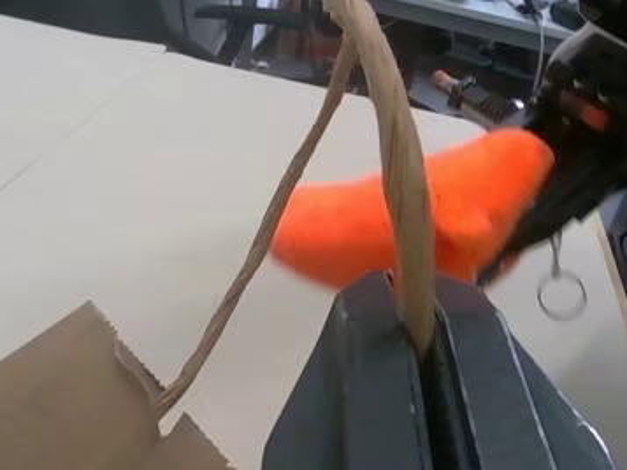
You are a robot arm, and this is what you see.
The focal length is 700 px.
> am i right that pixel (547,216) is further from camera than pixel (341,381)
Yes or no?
yes
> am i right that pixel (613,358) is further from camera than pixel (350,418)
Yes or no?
yes
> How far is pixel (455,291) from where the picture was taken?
3.1 inches or so.
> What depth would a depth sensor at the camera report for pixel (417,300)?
Pixel (417,300) sits about 2.9 inches away.
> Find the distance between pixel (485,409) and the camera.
2.5 inches or so.
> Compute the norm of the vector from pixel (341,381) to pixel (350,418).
~0.2 inches
